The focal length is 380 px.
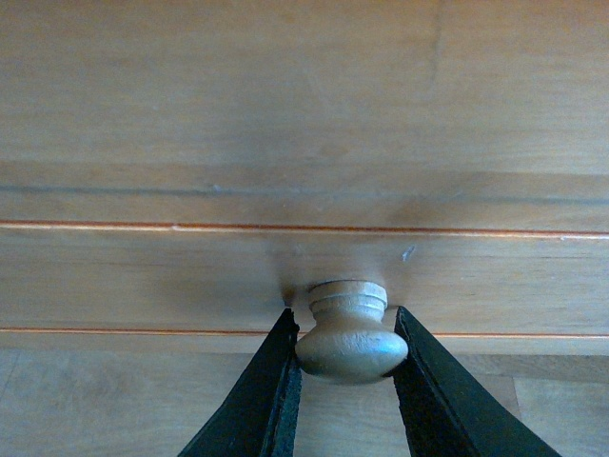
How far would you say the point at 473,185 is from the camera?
0.055 meters

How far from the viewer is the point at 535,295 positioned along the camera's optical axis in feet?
0.286

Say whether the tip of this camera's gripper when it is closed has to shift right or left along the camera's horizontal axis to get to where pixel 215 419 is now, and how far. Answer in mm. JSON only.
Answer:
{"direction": "left", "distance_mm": 23}

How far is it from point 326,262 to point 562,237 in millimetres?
41

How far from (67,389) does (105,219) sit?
403 mm

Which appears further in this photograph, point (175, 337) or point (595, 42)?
point (175, 337)

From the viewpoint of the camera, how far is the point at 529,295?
87mm

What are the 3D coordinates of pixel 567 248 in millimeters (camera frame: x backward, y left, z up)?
(-65, -46, -3)

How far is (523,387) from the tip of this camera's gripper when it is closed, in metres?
0.385

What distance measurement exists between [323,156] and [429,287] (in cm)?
4.8

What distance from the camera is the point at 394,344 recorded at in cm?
7.7

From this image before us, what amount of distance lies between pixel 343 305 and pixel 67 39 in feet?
0.213

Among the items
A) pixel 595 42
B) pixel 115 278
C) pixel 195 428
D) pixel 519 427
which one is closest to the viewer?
pixel 595 42

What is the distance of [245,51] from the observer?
0.038 m

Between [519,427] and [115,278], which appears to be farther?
[115,278]

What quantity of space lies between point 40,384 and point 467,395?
44.5 cm

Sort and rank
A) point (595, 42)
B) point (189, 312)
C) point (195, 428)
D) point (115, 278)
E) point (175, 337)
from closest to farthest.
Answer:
point (595, 42)
point (115, 278)
point (189, 312)
point (175, 337)
point (195, 428)

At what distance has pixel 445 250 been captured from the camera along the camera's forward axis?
0.068 metres

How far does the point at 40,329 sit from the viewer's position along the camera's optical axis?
0.124 metres

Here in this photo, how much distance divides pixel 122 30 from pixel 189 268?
1.88 inches

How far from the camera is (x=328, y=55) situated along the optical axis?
3.9 centimetres

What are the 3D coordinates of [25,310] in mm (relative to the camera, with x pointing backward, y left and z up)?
(-105, 78, -22)

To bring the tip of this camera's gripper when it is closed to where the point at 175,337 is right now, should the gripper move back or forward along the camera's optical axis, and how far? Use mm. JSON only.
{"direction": "forward", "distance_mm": 28}

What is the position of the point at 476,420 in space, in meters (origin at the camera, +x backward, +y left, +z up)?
(-0.062, -0.028, -0.031)

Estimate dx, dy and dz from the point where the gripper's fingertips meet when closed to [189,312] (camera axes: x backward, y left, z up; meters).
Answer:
(-0.002, 0.039, 0.001)

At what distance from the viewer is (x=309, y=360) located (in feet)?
0.257

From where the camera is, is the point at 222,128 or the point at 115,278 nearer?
the point at 222,128
